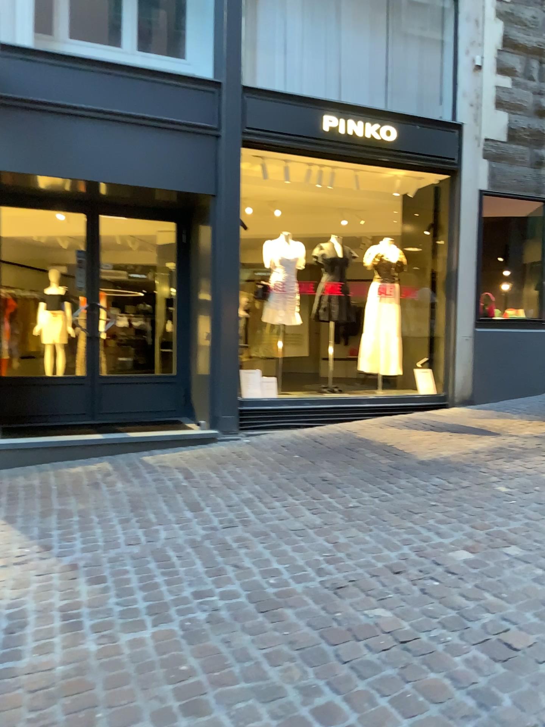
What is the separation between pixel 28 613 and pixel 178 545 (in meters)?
0.83

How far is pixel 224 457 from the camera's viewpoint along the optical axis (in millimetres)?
4949

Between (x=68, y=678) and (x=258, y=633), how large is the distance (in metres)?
0.64

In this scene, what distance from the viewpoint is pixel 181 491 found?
13.2ft

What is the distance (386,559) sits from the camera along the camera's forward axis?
2754 millimetres

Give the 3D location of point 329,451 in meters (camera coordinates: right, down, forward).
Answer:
(0.48, 0.79, 4.97)

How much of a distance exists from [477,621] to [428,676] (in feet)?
1.27

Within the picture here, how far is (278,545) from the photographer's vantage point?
2.99 m

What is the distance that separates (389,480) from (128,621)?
2218 mm

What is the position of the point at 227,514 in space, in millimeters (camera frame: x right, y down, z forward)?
(-258, 922, 3518)

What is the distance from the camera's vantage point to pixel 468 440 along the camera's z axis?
16.3 feet

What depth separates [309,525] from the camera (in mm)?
3264

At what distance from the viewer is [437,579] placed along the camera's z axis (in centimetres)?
251

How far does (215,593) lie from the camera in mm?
2480

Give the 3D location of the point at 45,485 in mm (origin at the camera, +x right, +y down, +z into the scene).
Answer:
(-1583, 911, 4238)

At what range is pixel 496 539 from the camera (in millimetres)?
2873
